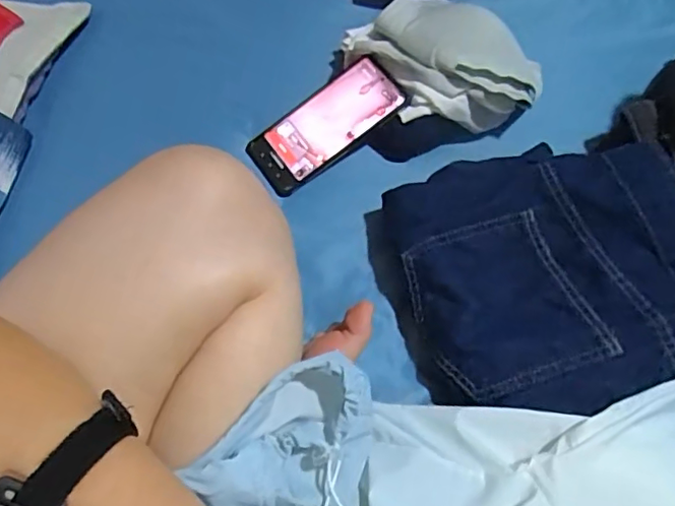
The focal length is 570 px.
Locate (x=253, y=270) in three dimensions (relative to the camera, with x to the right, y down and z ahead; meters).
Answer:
(-0.052, 0.011, 0.353)

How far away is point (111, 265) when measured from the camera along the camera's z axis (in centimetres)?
33.4

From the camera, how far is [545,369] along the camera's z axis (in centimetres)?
46.1

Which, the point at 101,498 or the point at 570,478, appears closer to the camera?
the point at 101,498

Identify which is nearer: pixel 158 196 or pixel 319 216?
pixel 158 196

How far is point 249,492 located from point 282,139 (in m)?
0.387

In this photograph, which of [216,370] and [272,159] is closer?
[216,370]

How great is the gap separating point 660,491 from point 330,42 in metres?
0.565

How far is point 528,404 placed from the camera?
45.1cm

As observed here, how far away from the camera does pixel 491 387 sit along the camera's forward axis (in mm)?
461

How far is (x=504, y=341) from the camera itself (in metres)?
0.475

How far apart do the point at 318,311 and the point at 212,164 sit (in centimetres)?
21.2

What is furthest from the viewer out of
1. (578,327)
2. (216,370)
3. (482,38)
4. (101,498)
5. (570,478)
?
(482,38)

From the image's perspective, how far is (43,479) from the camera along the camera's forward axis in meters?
0.267

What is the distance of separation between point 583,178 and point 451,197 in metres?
0.119

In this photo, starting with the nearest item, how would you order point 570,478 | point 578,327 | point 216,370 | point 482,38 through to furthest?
1. point 216,370
2. point 570,478
3. point 578,327
4. point 482,38

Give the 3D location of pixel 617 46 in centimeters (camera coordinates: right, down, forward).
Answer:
(34.9, -25.8, 72.1)

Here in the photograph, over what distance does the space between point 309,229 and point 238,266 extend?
0.762 ft

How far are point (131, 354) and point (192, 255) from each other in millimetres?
68

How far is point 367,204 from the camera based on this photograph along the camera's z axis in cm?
59.3

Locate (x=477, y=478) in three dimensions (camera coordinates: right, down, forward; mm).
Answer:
(102, 165, 427)

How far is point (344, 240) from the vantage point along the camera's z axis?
0.576 meters

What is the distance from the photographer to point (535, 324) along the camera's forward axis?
1.576 ft
